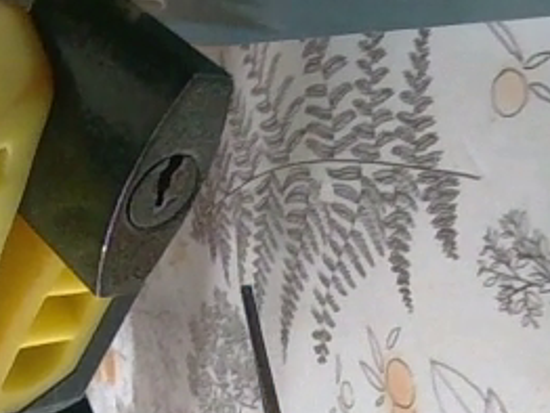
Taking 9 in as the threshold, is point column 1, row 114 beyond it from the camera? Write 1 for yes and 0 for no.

0

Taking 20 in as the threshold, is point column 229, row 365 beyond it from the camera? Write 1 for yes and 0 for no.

0

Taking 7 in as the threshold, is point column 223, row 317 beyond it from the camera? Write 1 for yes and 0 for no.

1

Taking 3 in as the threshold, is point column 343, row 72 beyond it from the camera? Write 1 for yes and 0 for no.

1

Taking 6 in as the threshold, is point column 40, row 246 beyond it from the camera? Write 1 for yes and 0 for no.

0

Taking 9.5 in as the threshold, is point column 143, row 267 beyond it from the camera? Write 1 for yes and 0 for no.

0

